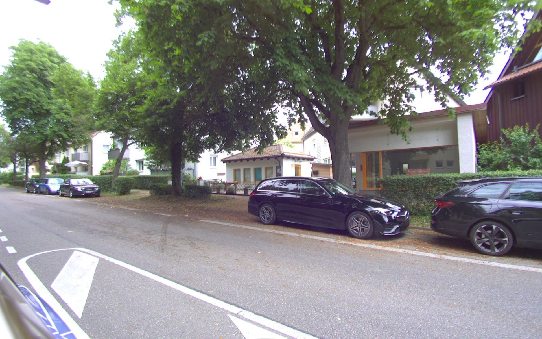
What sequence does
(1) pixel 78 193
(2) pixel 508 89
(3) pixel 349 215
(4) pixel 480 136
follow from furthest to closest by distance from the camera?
(1) pixel 78 193
(4) pixel 480 136
(2) pixel 508 89
(3) pixel 349 215

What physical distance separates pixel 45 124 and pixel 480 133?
39.3 m

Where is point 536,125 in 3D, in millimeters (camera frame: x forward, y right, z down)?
(12190, 11673, -1802)

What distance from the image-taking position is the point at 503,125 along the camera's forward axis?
13.7 m

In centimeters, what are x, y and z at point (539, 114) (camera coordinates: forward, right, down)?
(1211, 1172, -227)

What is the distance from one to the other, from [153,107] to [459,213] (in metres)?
11.3

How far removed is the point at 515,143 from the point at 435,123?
3047 mm

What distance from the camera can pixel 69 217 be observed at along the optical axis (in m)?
10.1

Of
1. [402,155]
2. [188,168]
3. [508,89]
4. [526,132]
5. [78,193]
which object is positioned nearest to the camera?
[526,132]

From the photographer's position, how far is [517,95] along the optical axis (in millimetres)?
13152

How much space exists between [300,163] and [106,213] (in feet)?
49.0

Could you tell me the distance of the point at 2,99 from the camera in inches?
1216

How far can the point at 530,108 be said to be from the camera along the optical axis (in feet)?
40.8

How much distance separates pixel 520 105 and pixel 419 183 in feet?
28.8

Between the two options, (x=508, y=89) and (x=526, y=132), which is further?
(x=508, y=89)

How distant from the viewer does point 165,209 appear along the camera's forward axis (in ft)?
40.7

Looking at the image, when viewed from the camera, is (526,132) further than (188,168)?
No

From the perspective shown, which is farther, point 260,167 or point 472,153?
point 260,167

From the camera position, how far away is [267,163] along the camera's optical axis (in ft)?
72.0

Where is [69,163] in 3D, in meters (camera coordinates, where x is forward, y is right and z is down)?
(48.22, -33.82, -0.81)

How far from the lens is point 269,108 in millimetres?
11606

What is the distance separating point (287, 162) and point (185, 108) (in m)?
9.01

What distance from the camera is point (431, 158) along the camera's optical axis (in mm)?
17134
